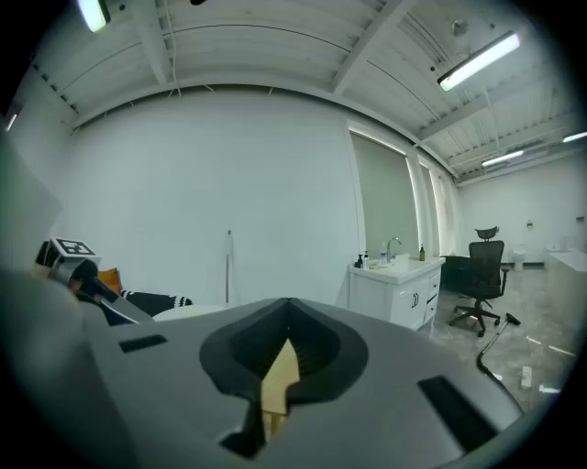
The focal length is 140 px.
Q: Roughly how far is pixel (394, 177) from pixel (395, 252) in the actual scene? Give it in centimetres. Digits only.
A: 110.1
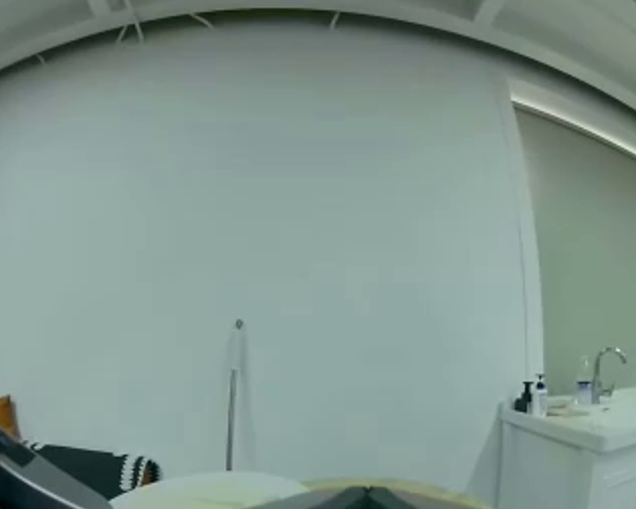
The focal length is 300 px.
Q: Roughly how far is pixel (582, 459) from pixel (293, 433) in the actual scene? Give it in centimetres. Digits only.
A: 91.7
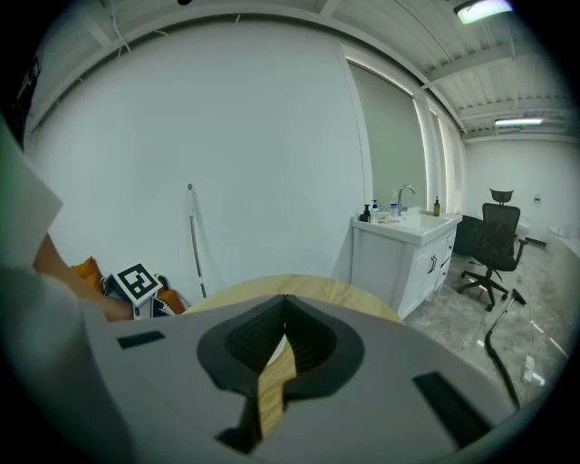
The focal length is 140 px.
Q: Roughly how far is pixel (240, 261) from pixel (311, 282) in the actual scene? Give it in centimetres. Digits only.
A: 49.7
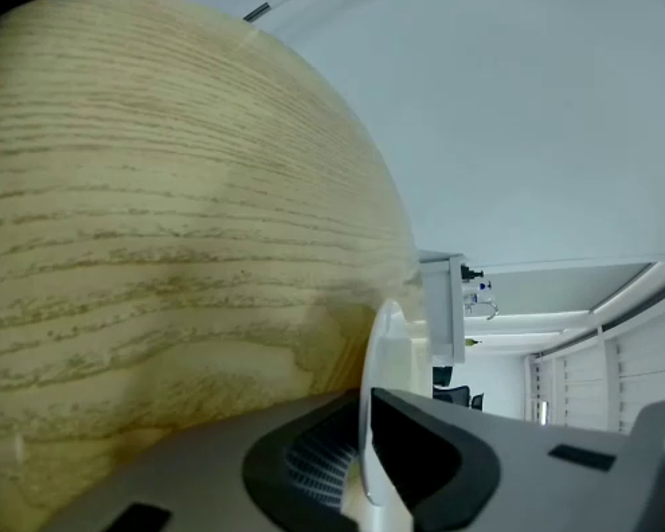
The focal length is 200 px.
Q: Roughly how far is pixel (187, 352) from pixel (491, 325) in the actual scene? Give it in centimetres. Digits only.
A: 263.2
